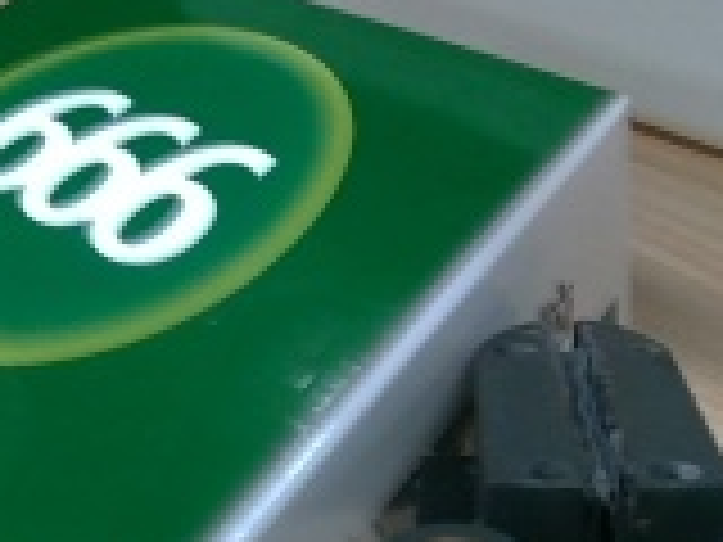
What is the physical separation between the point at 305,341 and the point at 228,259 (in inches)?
1.32

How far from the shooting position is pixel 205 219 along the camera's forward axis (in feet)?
0.417

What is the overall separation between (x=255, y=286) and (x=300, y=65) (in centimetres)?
4.7

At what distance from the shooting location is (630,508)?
0.242ft

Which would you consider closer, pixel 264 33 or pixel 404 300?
pixel 404 300

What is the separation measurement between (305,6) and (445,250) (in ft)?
0.241

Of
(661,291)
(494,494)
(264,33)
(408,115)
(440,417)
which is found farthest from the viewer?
(661,291)

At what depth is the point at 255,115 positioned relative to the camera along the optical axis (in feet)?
0.414

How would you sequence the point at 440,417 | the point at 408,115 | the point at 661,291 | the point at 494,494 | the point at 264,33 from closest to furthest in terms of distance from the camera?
the point at 494,494 < the point at 440,417 < the point at 408,115 < the point at 264,33 < the point at 661,291

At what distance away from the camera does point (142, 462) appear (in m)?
0.102

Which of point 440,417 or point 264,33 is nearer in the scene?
point 440,417

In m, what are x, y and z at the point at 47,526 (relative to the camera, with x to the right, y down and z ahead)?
(-0.030, 0.025, 0.098)

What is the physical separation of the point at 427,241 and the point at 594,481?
0.098 ft

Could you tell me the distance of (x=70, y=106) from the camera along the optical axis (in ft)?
0.453

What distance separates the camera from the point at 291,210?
0.344ft

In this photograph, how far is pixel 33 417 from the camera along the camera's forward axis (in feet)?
0.356

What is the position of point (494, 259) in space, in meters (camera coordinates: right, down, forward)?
(0.013, -0.001, 0.096)

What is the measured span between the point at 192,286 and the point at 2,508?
0.032 meters

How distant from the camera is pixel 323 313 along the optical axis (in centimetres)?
9.2

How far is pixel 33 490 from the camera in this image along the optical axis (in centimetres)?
10.2

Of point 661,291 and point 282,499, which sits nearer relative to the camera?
point 282,499

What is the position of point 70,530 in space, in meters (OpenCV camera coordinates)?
(-0.028, 0.025, 0.098)
